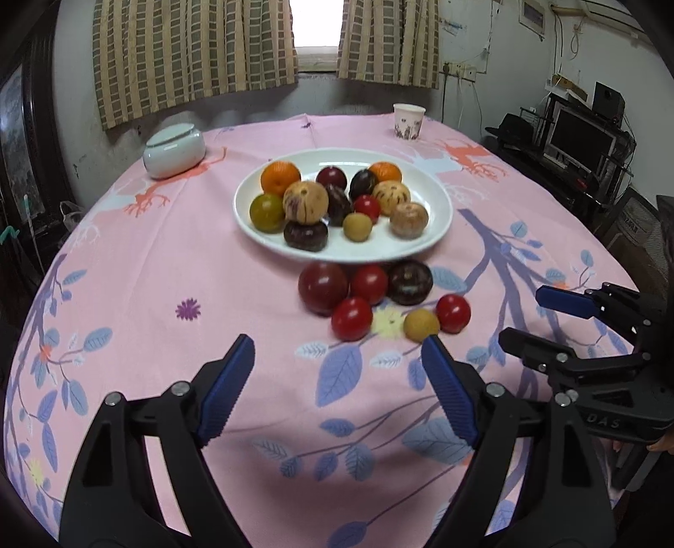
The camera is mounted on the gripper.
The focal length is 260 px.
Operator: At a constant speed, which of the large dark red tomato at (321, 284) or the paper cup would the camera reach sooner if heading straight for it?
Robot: the large dark red tomato
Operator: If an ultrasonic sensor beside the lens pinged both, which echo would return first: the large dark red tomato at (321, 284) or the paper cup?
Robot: the large dark red tomato
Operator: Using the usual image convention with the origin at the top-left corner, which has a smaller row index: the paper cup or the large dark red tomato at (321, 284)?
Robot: the paper cup
